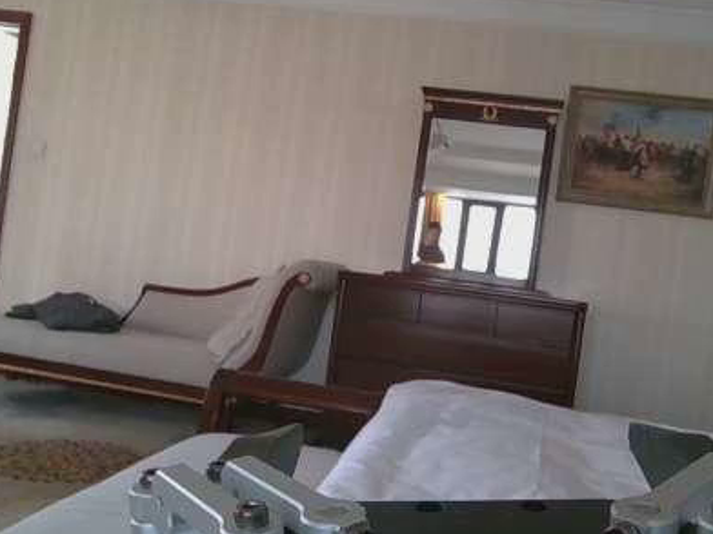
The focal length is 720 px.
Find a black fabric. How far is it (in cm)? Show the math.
Position in the image: (64, 311)
Endpoints: (12, 308), (115, 314)
Apparent size = √((115 - 12)² + (314 - 308)²) = 103 px
True size ≈ 53.5 cm
Depth = focal length × true size / apparent size = 720 × 53.5 / 103 = 374.0 cm
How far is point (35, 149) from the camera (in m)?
3.997
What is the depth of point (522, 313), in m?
3.247
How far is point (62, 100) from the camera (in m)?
3.988
